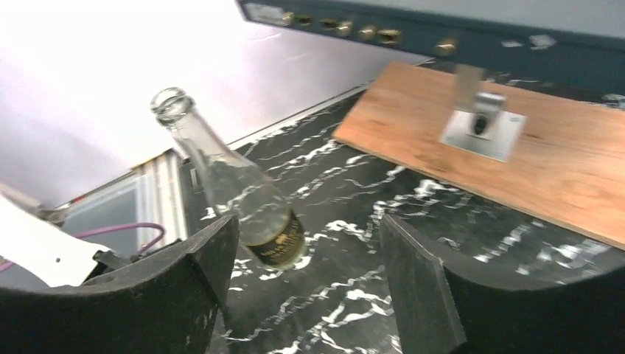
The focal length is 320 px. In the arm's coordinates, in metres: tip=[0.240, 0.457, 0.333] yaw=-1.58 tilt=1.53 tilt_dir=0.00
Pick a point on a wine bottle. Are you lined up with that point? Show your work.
Wine bottle: at (242, 192)
Where the gripper would land, going straight down: (364, 345)
Offset right in the image ~ -0.100 m
Offset up in the image ~ 0.121 m
Image right, in the arm's axes = (cos(yaw), sin(yaw)) = (cos(-1.58), sin(-1.58)) = (-0.009, -1.000)
Image up, in the arm's axes = (-sin(yaw), cos(yaw)) = (1.000, -0.009)
Move = offset right * image right + offset up * image up = -0.100 * (-0.009, -1.000) + 0.121 * (1.000, -0.009) = (0.122, 0.099) m
Goal = tip + move = (0.240, 0.457) + (0.122, 0.099) = (0.362, 0.556) m
Length of the move = sqrt(0.122**2 + 0.099**2) = 0.157 m
Lined up (within 0.02 m)? 0.157 >= 0.02, so no
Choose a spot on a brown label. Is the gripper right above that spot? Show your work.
Brown label: at (276, 252)
Where the gripper would land, going straight down: (364, 345)
Offset right in the image ~ -0.094 m
Offset up in the image ~ 0.100 m
Image right, in the arm's axes = (cos(yaw), sin(yaw)) = (cos(-1.58), sin(-1.58)) = (-0.009, -1.000)
Image up, in the arm's axes = (-sin(yaw), cos(yaw)) = (1.000, -0.009)
Move = offset right * image right + offset up * image up = -0.094 * (-0.009, -1.000) + 0.100 * (1.000, -0.009) = (0.101, 0.093) m
Goal = tip + move = (0.240, 0.457) + (0.101, 0.093) = (0.341, 0.550) m
Length of the move = sqrt(0.101**2 + 0.093**2) = 0.137 m
Lined up (within 0.02 m)? 0.137 >= 0.02, so no
